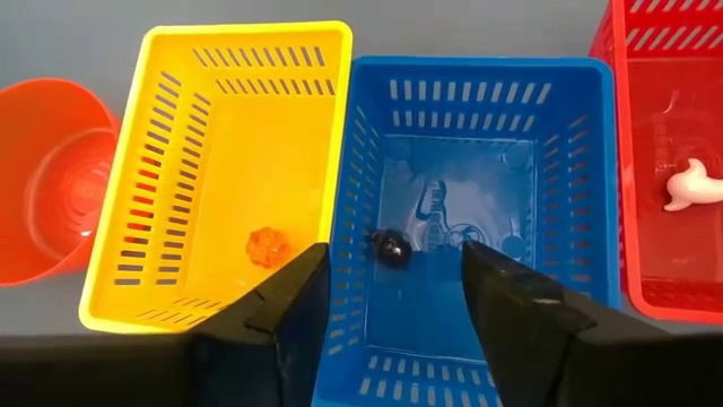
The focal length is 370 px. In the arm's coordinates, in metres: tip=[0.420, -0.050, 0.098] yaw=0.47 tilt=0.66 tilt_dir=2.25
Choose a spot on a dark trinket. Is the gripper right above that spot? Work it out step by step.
Dark trinket: at (394, 245)
Going straight down, the gripper lands at: (407, 286)
Error right in the image ~ -0.005 m
Error up in the image ~ 0.019 m
Image right, in the arm's axes = (cos(yaw), sin(yaw)) = (cos(0.47), sin(0.47)) = (0.892, 0.453)
Image up, in the arm's axes = (-sin(yaw), cos(yaw)) = (-0.453, 0.892)
Move = error right * image right + error up * image up = -0.005 * (0.892, 0.453) + 0.019 * (-0.453, 0.892) = (-0.013, 0.015) m
Target = tip + move = (0.420, -0.050) + (-0.013, 0.015) = (0.407, -0.035) m
Length of the move = sqrt((-0.013)**2 + 0.015**2) = 0.01985 m
Lined up (within 0.02 m)? 0.01985 < 0.02, so yes
